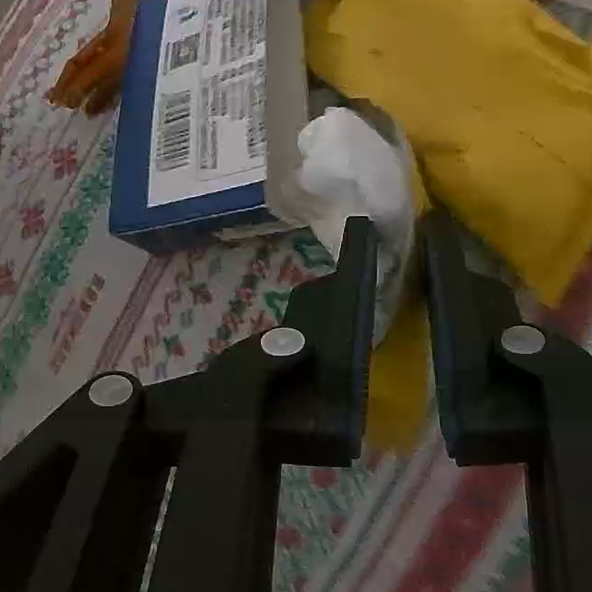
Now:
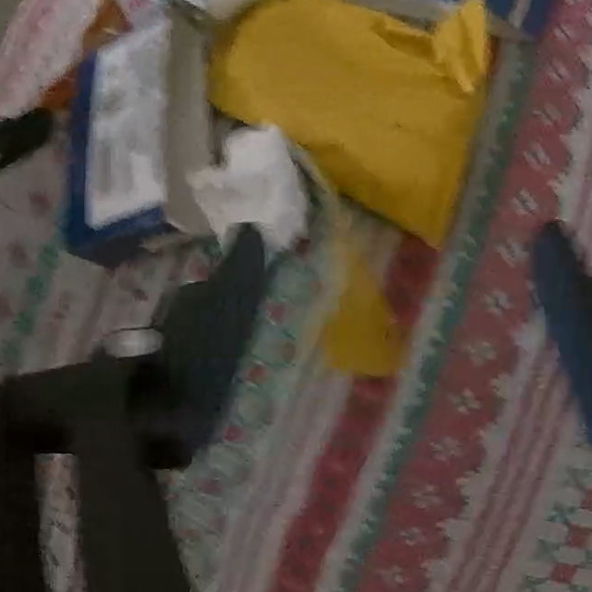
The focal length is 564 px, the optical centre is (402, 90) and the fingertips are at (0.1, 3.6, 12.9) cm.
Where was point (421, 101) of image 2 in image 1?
[578, 103]
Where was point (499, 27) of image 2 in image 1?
out of view
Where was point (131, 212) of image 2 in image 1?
[213, 188]
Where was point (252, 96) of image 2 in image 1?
[364, 68]
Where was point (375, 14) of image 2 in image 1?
out of view
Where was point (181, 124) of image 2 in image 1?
[278, 88]
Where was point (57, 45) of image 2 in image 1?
out of view
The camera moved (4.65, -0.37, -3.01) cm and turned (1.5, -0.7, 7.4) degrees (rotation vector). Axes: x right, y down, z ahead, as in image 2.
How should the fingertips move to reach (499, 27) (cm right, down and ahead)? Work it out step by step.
Match in image 1: out of view, so can't triangulate
Estimated depth ≈ 17.4 cm
Right of the camera = (x - centre x) · depth / focal length = (499 - 402) · 17.4 / 564 = 3.0 cm
Down from the camera = (y - centre y) · depth / focal length = (27 - 90) · 17.4 / 564 = -1.9 cm
From the fingertips = (right, down, depth) - fingertips = (3.0, -1.9, 17.4) - (0.1, 3.6, 12.9) = (2.9, -5.5, 4.5) cm
Between the fingers? no
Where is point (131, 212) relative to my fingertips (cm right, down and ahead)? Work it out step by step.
Match in image 1: (213, 188)
Lens distortion: too large to triangulate
Estimated depth ≈ 16.7 cm
Right of the camera ≈ -8.9 cm
Down from the camera ≈ 4.0 cm
From the fingertips = (right, down, depth) - fingertips = (-8.9, 4.0, 16.7) - (0.1, 3.6, 12.9) = (-9.0, 0.4, 3.8) cm
Between the fingers? no
